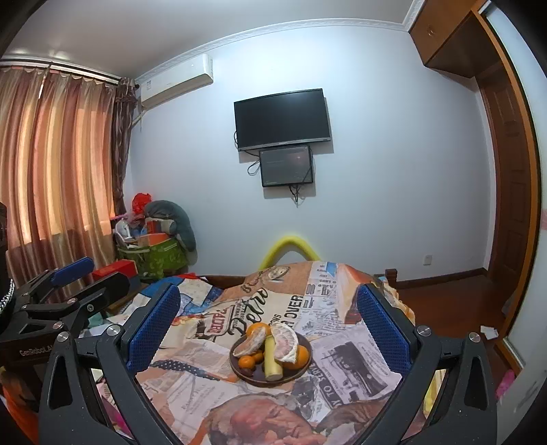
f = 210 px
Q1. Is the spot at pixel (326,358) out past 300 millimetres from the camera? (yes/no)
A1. Yes

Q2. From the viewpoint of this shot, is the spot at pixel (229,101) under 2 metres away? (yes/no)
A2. Yes

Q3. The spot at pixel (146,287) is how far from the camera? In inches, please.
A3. 40.9 inches

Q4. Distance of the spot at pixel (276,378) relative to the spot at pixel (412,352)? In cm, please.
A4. 37.2 centimetres

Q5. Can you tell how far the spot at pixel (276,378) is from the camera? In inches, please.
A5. 13.4 inches

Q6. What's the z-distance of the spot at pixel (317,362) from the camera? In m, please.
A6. 0.397 metres

